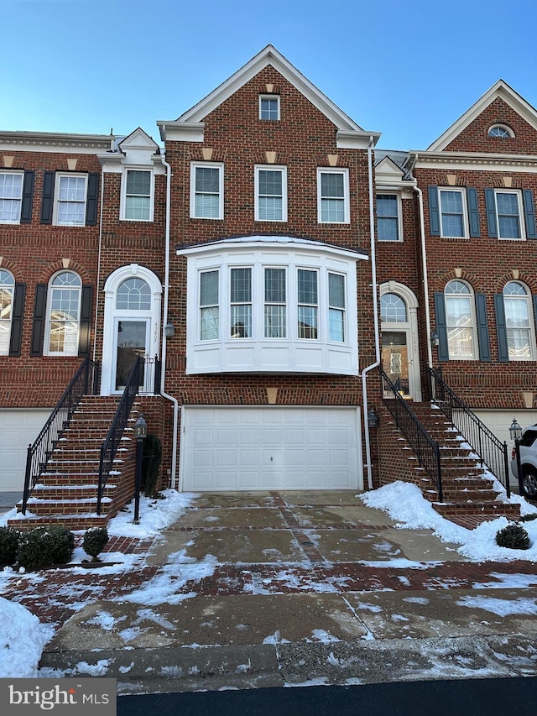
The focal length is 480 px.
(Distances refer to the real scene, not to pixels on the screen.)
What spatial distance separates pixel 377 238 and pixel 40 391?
10892 mm

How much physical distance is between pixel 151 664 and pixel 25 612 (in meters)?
1.43

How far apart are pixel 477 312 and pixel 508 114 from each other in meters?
6.77

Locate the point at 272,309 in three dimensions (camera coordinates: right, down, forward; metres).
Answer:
(0.10, -1.26, 12.39)

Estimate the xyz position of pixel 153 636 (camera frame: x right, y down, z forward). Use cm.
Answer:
(-103, 250, 430)

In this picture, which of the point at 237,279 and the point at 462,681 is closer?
the point at 462,681

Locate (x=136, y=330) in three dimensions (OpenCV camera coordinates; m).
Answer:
(-3.71, -0.78, 13.44)

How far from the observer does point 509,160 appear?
50.1 feet

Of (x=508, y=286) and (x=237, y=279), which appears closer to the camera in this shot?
(x=237, y=279)

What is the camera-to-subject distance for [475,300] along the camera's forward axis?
1474 cm

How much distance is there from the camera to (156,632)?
173 inches

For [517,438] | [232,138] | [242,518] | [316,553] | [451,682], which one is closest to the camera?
[451,682]

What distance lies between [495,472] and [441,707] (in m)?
11.6

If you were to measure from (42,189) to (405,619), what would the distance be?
14.4 m

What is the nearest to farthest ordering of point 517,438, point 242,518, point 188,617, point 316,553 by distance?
point 188,617
point 316,553
point 242,518
point 517,438

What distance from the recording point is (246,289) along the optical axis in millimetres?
12461

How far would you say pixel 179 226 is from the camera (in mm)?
13172

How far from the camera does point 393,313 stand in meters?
15.2

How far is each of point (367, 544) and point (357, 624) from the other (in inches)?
118

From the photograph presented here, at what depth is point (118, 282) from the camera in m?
13.5

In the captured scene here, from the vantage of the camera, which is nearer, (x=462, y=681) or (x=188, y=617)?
(x=462, y=681)

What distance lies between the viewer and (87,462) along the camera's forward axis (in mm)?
8992

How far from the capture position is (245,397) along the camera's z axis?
40.7 ft
